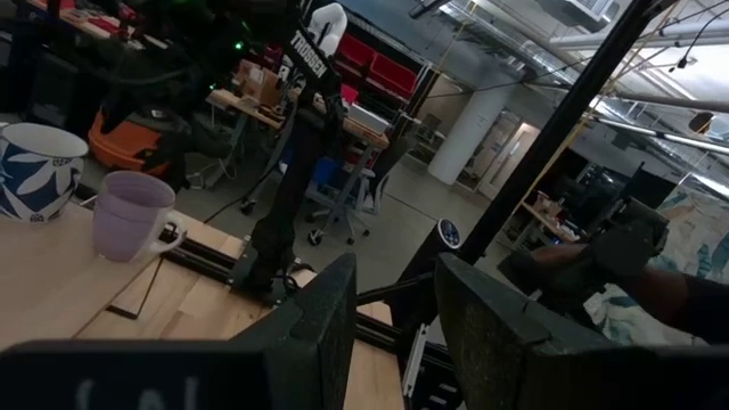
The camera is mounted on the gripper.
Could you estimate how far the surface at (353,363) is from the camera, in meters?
Looks like 0.771 m.
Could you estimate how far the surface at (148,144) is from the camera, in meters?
Looks like 2.329 m.
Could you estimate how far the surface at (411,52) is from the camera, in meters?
Looks like 4.431 m.
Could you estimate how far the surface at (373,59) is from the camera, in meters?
Looks like 3.878 m.
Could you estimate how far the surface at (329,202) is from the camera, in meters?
Looks like 3.119 m.
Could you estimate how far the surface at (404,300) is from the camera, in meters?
Looks like 0.989 m.
